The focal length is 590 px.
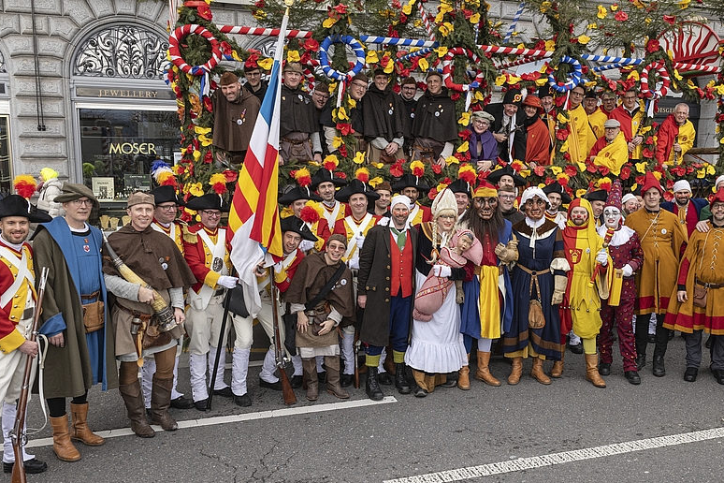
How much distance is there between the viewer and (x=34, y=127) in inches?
533

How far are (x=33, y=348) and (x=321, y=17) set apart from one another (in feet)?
23.0

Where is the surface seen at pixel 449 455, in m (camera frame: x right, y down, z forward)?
(0.68, 1.64, 4.57)

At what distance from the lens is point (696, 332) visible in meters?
6.06

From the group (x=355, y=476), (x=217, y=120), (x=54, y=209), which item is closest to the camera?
(x=355, y=476)

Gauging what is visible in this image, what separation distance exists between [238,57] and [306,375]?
4334 millimetres

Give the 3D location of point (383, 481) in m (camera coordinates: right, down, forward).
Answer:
(0.16, 1.68, 4.21)

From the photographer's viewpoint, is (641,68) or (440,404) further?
(641,68)

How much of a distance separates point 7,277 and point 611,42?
36.5ft

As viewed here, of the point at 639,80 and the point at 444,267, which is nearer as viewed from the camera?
the point at 444,267

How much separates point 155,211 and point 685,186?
641cm

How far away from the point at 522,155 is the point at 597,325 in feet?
12.0

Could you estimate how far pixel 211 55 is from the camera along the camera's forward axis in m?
7.50

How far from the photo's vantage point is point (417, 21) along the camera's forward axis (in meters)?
8.74

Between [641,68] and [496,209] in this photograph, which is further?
[641,68]

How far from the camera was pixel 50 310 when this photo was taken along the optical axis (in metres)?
4.43

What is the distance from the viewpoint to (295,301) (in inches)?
221

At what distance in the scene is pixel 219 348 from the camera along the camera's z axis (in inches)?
224

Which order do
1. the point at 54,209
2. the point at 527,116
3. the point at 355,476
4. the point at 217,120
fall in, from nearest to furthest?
the point at 355,476 → the point at 54,209 → the point at 217,120 → the point at 527,116

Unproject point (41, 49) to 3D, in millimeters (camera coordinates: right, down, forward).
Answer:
(-6957, -4206, 13325)

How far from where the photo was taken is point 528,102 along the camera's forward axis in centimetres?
865

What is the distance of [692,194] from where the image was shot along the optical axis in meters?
8.86

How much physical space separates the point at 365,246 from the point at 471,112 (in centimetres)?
365
